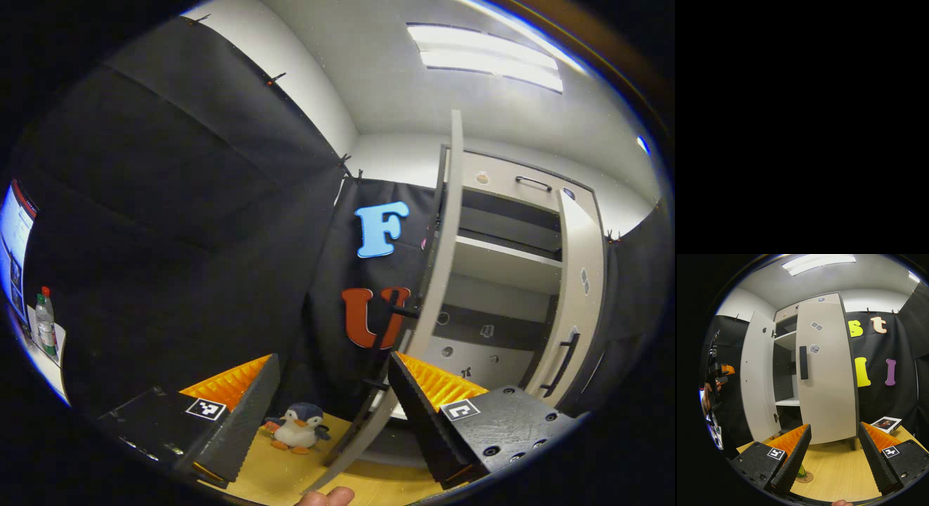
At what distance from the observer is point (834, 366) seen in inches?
15.70

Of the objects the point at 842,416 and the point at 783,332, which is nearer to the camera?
the point at 842,416

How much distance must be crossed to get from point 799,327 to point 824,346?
17.5 centimetres

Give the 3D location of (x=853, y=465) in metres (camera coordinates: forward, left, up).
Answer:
(0.275, -0.188, -0.444)

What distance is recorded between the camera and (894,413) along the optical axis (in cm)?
70.1

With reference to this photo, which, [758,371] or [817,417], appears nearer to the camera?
[817,417]

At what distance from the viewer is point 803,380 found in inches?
16.29

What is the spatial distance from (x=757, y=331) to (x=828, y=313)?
0.481 m

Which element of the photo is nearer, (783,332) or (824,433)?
(824,433)

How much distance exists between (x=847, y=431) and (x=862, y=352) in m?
0.820

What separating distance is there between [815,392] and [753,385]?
15.63 inches

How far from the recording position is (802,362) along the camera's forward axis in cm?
40.5

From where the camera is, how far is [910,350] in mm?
605

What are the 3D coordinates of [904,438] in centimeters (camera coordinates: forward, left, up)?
(28.3, -55.3, -38.5)

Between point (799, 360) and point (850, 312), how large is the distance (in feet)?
3.468

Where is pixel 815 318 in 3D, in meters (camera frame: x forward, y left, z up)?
(0.438, -0.036, 0.351)

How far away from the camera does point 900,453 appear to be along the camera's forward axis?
0.101 ft

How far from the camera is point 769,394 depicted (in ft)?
2.307

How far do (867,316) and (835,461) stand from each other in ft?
4.887

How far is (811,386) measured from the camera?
16.03 inches

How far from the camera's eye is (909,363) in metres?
0.629
